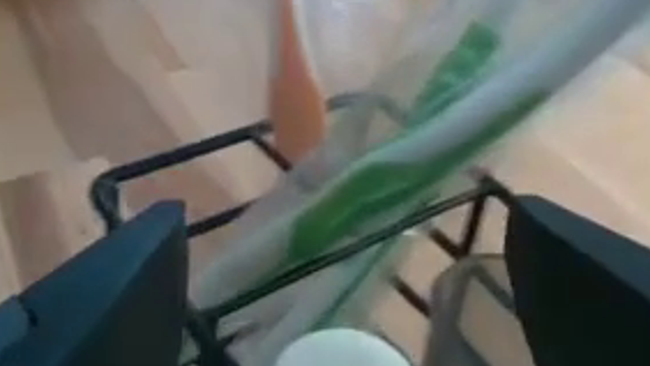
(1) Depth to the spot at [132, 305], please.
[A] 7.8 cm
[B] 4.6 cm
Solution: A
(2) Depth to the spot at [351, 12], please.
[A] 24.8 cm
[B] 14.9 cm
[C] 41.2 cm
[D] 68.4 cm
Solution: C
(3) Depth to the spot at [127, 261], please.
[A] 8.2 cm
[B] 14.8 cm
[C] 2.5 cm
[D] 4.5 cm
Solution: A
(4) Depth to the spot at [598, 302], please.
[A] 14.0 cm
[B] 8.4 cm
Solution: B
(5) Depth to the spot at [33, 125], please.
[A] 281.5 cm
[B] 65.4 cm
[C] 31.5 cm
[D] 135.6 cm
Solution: C
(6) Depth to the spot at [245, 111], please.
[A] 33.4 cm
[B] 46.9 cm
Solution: A
